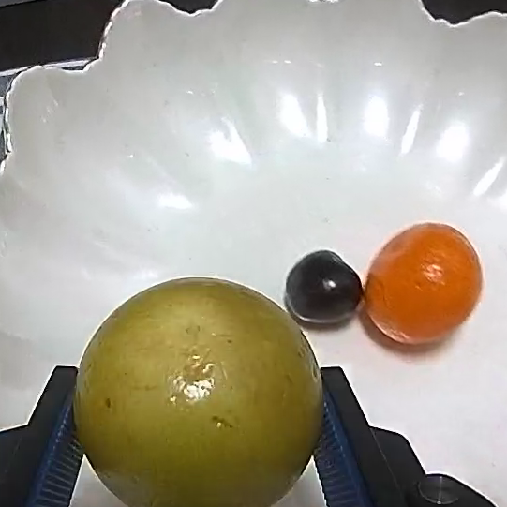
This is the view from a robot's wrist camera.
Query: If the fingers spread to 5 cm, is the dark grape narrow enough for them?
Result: yes
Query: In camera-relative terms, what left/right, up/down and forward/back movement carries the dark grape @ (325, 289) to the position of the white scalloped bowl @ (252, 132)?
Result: left: 2.0 cm, up: 6.5 cm and forward: 6.1 cm
